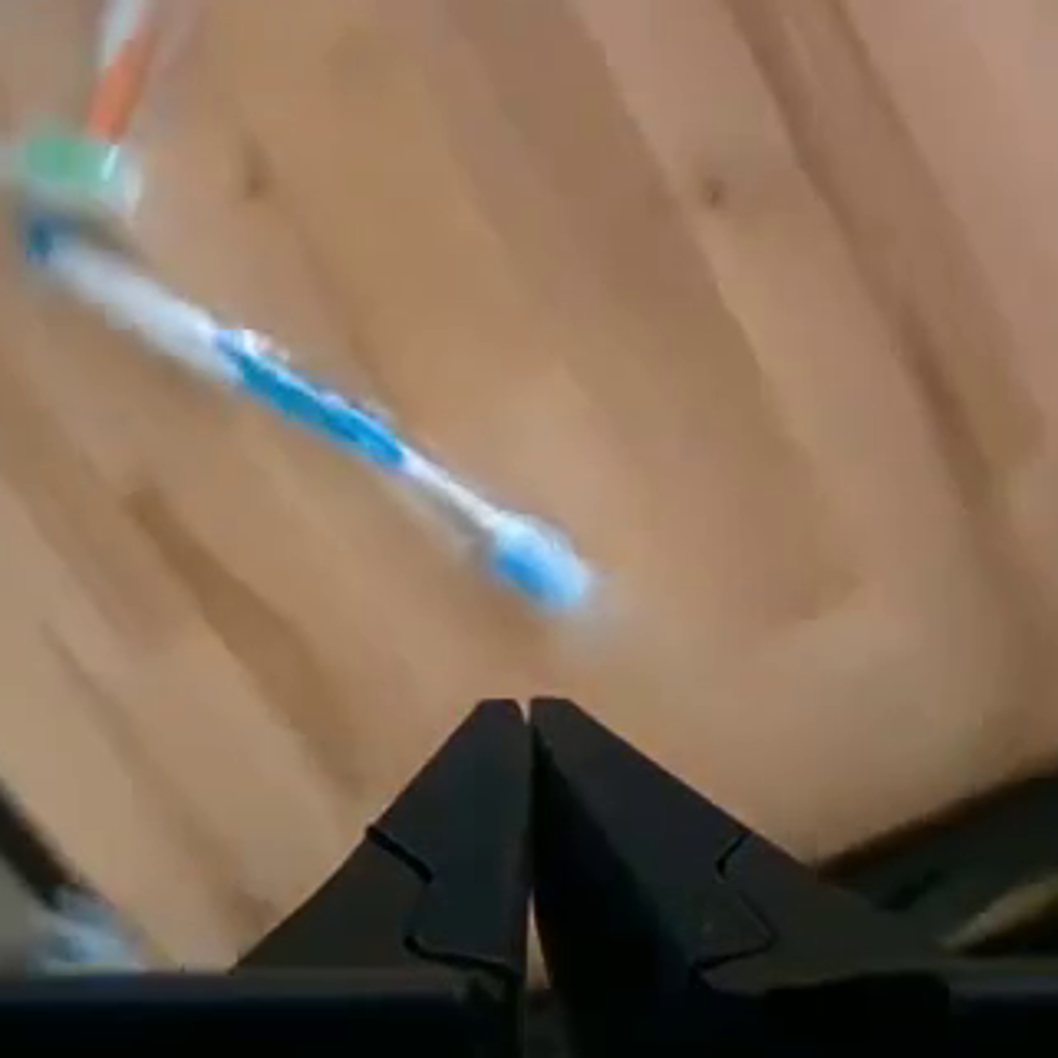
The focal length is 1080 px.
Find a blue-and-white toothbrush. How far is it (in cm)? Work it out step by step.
Location: (209, 347)
Edges: (31, 225), (592, 597)
Size in pixels = sqrt((592 - 31)**2 + (597 - 225)**2) = 673 px
Physical size ~ 18.9 cm
Depth = focal length * physical size / size in pixels = 1080 * 18.9 / 673 = 30.3 cm
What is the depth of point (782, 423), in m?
0.30
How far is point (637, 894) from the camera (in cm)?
7.0
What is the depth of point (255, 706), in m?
0.34
